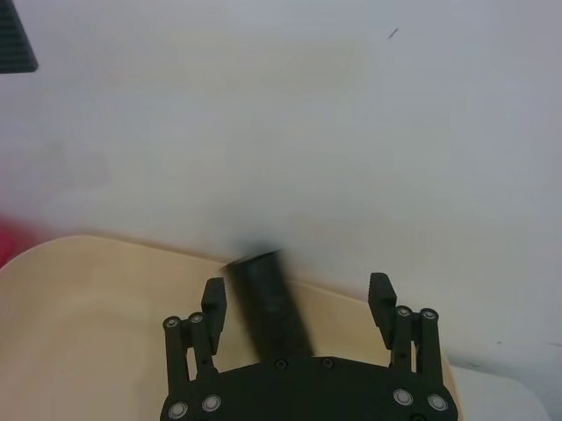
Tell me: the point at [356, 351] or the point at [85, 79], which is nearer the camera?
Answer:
the point at [85, 79]
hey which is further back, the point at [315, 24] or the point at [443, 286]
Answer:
the point at [443, 286]
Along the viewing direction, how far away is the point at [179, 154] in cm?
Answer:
around 23.2 cm
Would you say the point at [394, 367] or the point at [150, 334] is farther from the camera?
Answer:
the point at [150, 334]
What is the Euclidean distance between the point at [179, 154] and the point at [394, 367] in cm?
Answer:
around 18.0 cm
